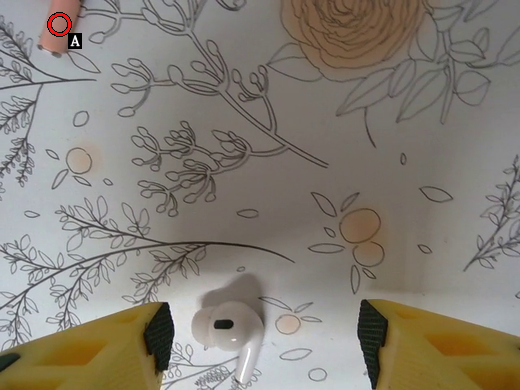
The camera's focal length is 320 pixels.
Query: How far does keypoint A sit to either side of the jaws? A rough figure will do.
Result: 6 centimetres left
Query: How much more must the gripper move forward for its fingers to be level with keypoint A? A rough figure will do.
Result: 3 centimetres
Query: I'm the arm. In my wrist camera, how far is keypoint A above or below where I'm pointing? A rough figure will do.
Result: 8 centimetres up
